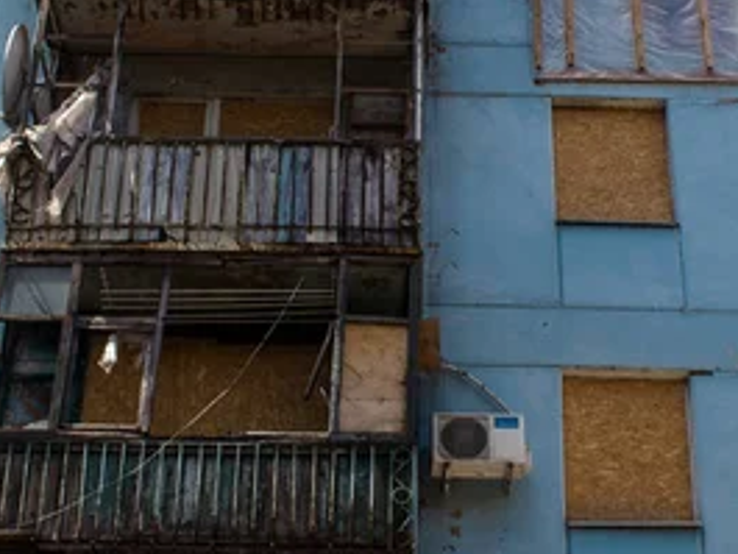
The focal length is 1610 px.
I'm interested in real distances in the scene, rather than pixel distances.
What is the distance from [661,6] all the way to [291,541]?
22.0ft

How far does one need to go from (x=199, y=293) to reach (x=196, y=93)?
8.85ft

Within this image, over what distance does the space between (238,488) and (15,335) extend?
8.07 ft

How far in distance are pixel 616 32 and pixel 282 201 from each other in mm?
4020

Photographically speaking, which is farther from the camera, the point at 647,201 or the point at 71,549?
the point at 647,201

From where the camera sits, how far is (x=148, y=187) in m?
13.1

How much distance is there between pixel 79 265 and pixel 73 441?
1.61 metres

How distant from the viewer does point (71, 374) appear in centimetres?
1228

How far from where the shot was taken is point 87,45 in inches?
586

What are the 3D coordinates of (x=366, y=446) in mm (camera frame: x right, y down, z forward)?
(-20, 1235, 11699)

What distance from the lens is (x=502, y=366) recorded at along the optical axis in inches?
517

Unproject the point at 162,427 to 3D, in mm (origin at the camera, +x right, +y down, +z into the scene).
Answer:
(-1659, 1212, 12986)

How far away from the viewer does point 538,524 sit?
1238 centimetres

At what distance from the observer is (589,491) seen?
41.5 ft

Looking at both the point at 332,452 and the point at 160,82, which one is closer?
the point at 332,452

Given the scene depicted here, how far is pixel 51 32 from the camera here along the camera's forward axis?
48.2ft

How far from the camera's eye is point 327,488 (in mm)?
11541

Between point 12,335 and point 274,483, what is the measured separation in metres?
2.66

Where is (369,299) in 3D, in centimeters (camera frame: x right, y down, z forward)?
(0, 18, 1321)

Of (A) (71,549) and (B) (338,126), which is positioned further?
(B) (338,126)

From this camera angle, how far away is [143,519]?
11467mm
